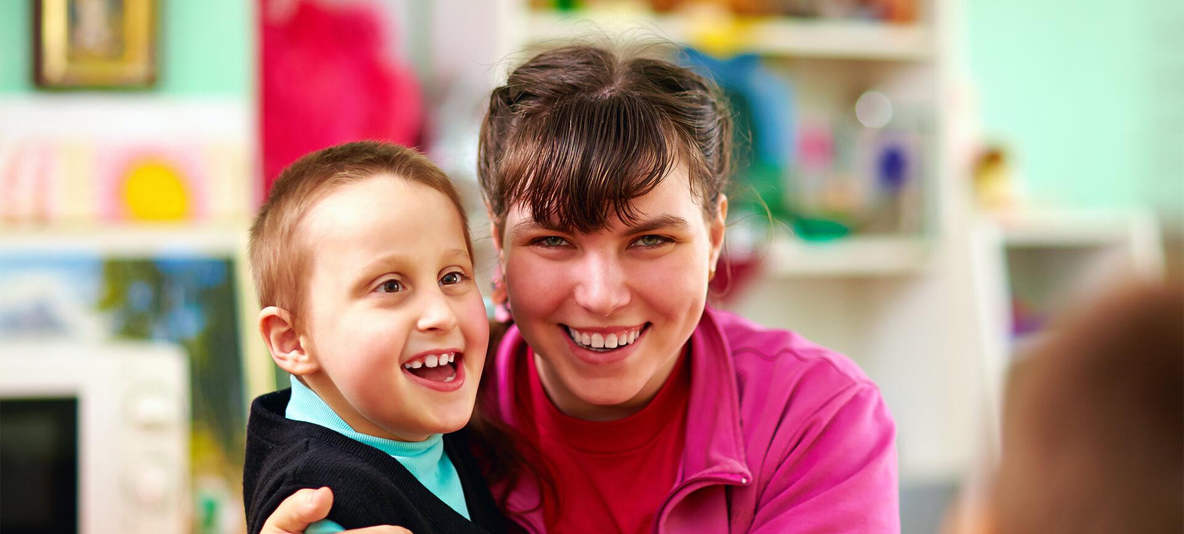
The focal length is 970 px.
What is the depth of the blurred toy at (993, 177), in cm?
253.9
